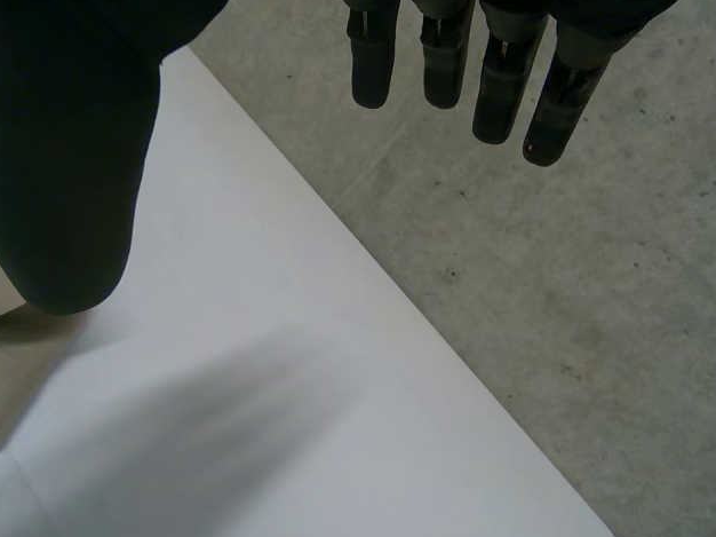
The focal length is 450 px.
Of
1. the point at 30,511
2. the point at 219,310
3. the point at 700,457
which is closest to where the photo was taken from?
the point at 30,511

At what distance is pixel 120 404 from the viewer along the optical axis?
27.0 cm

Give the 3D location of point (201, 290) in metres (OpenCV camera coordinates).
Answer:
(-0.136, 0.019, 0.391)

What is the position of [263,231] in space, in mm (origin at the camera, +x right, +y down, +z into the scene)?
(-112, -44, 537)

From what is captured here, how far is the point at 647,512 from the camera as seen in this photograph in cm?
59.8

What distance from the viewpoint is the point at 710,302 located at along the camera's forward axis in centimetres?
53.7

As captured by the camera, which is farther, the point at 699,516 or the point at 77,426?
the point at 699,516

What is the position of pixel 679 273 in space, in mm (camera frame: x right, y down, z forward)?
(392, 6, 546)

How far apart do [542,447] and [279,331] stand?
1.480 ft

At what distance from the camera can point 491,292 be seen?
64.8 cm

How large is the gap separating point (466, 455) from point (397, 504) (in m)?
0.16

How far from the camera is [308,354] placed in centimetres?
42.5

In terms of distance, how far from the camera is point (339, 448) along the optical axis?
0.37 metres

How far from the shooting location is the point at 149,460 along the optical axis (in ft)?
0.85

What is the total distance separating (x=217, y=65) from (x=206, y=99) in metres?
0.13

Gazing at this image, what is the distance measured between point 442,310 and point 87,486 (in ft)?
1.73

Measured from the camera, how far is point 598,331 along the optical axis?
594 millimetres

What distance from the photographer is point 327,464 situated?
34.7 cm

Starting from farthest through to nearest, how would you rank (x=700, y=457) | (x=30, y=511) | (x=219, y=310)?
1. (x=700, y=457)
2. (x=219, y=310)
3. (x=30, y=511)

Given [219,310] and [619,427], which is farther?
[619,427]

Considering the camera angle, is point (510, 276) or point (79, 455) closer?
point (79, 455)

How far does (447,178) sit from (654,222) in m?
0.27

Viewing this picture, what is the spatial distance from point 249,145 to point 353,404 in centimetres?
45.2
